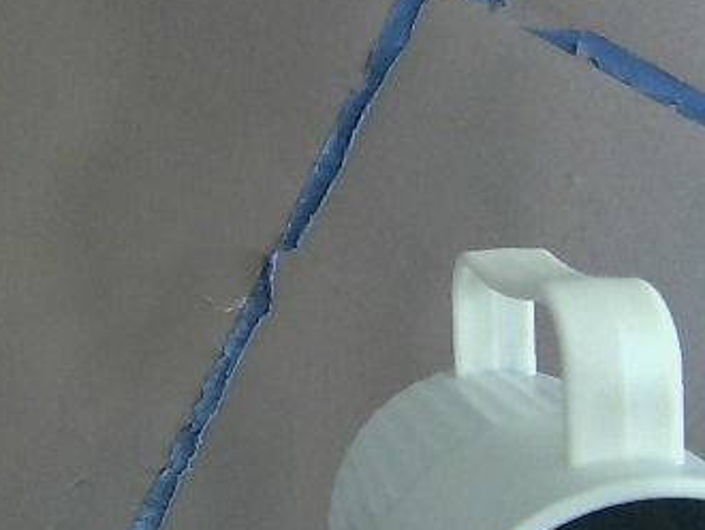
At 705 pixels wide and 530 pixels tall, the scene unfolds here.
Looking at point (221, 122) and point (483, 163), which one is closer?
point (221, 122)

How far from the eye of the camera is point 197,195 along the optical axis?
316mm

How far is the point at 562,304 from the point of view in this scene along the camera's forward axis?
0.167 metres

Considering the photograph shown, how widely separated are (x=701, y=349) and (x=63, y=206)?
0.762 feet

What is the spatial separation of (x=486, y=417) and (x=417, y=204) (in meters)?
0.136

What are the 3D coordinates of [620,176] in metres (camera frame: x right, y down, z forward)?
(0.091, -0.031, 0.352)

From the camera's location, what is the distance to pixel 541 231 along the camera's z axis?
34.9cm

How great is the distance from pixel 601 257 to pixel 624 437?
198 millimetres

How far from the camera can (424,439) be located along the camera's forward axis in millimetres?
213

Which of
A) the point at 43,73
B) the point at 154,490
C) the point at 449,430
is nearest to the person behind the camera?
the point at 449,430

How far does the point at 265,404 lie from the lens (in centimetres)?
33.9

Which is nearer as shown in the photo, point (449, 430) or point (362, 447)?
point (449, 430)

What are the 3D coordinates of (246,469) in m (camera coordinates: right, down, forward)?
(-0.036, 0.070, 0.343)

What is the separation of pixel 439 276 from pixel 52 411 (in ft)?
0.449

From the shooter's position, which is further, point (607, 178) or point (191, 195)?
point (607, 178)

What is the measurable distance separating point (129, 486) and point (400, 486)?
0.526 ft

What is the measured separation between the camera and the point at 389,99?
324 mm

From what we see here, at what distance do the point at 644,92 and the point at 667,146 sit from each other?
2.1 centimetres

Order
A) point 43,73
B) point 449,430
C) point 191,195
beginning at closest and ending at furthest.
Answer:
point 449,430
point 43,73
point 191,195

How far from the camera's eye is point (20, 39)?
290 mm

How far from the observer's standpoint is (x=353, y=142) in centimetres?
32.4

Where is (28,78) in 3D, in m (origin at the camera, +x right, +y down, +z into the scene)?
(-0.099, -0.057, 0.293)

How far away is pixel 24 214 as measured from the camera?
11.93 inches
